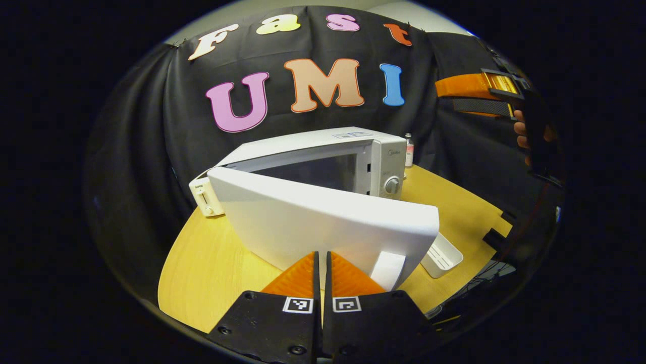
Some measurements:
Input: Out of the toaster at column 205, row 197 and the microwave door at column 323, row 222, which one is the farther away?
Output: the toaster
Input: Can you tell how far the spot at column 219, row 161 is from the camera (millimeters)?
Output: 669 mm
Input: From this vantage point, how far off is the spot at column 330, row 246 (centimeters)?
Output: 15 cm
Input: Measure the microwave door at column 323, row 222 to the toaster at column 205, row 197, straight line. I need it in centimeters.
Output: 54 cm
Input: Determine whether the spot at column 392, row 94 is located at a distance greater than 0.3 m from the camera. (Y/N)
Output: Y
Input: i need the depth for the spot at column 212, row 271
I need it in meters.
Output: 0.28 m
